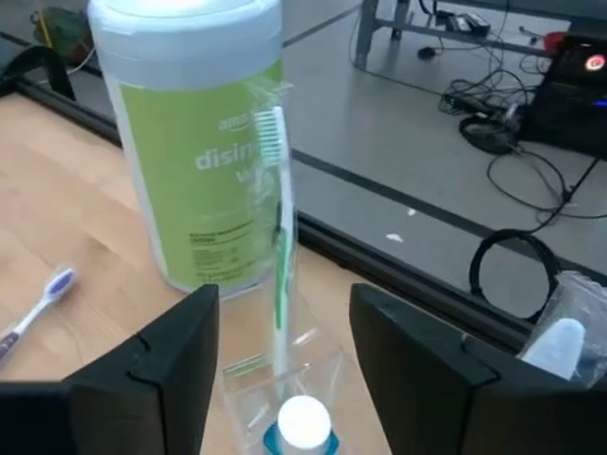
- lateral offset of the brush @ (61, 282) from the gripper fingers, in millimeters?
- Lining my fingers up with the brush @ (61, 282) takes a sideways move of 161 mm left.
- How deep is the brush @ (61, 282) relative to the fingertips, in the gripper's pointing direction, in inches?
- For the fingertips to be even with the brush @ (61, 282), the arm must advance 7.9 in.
